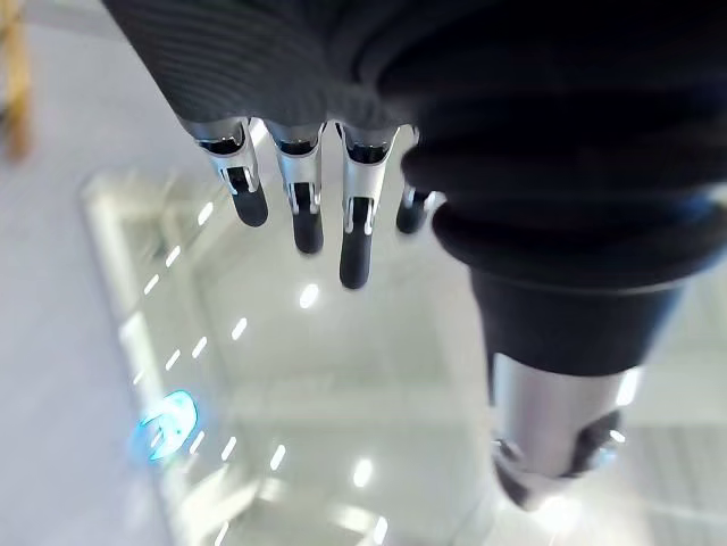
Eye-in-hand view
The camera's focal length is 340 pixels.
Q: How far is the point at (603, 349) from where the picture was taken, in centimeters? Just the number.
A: 8.1
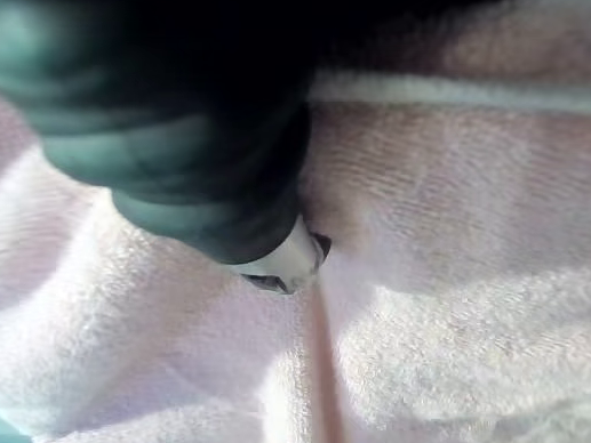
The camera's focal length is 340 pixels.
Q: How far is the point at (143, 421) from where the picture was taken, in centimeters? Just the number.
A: 14.2
